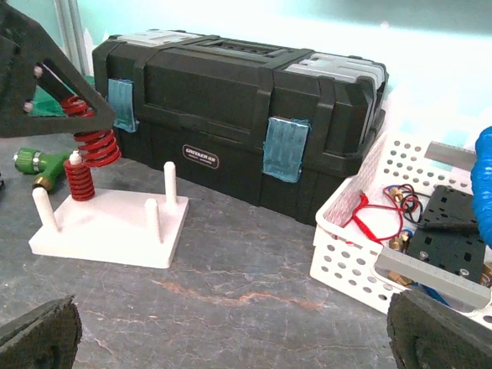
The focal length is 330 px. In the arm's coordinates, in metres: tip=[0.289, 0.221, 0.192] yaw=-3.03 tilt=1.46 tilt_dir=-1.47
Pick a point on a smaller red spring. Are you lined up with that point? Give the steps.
Smaller red spring: pixel (79, 174)
Spot straight below the gripper: below the image
Gap right in the image ≈ -0.172 m
Gap up in the image ≈ 0.285 m
Image right, in the arm's axes = (cos(yaw), sin(yaw)) = (cos(-3.03), sin(-3.03)) = (-0.994, -0.111)
Image up, in the arm's axes = (-sin(yaw), cos(yaw)) = (0.111, -0.994)
Move = gap right × image right + gap up × image up = -0.172 × (-0.994, -0.111) + 0.285 × (0.111, -0.994) = (0.203, -0.264) m
Goal = tip + move = (0.289, 0.221) + (0.203, -0.264) = (0.492, -0.043) m
Distance to move = √(0.203² + (-0.264)²) = 0.333 m
Lined up (within 0.02 m)? 0.333 ≥ 0.02, so no
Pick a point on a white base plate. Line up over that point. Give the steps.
White base plate: pixel (103, 228)
Spot straight below the gripper: below the image
Gap right in the image ≈ -0.133 m
Gap up in the image ≈ 0.234 m
Image right, in the arm's axes = (cos(yaw), sin(yaw)) = (cos(-3.03), sin(-3.03)) = (-0.994, -0.111)
Image up, in the arm's axes = (-sin(yaw), cos(yaw)) = (0.111, -0.994)
Move = gap right × image right + gap up × image up = -0.133 × (-0.994, -0.111) + 0.234 × (0.111, -0.994) = (0.158, -0.218) m
Goal = tip + move = (0.289, 0.221) + (0.158, -0.218) = (0.447, 0.003) m
Distance to move = √(0.158² + (-0.218)²) = 0.269 m
Already lined up (within 0.02 m)? 0.269 ≥ 0.02, so no
